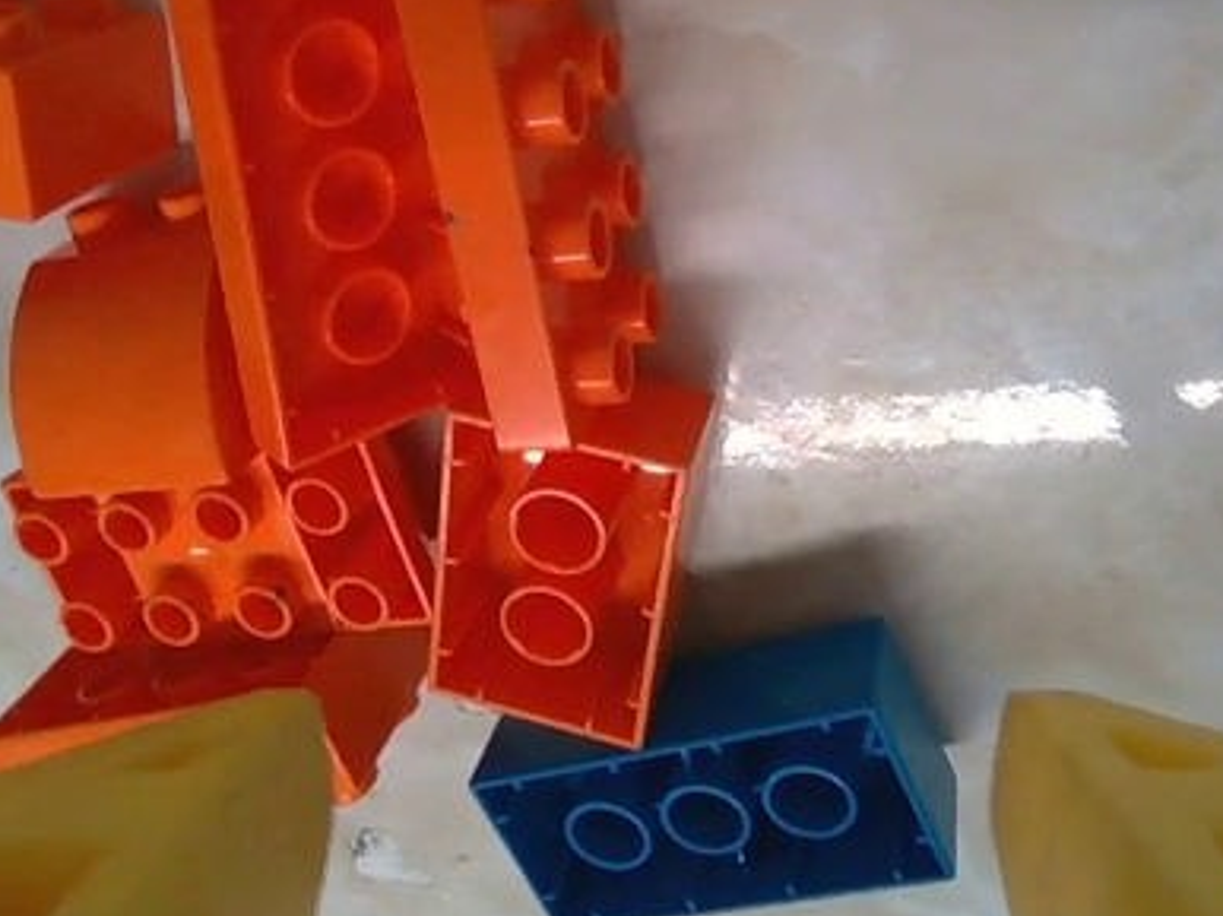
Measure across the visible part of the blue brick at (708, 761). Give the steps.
Actual size ≈ 3.6 cm
Endpoints: (686, 657), (740, 908)
Size in pixels = √((740 − 686)² + (908 − 657)²) = 257 px
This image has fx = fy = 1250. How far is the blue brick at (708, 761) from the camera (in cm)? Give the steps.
Depth = focal length × actual size ÷ size in pixels = 1250 × 3.6 ÷ 257 = 17.5 cm
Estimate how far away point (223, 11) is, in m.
0.135
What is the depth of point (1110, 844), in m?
0.071
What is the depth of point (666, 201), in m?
0.165
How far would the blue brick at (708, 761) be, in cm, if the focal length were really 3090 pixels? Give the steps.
Depth = focal length × actual size ÷ size in pixels = 3090 × 3.6 ÷ 257 = 43.3 cm
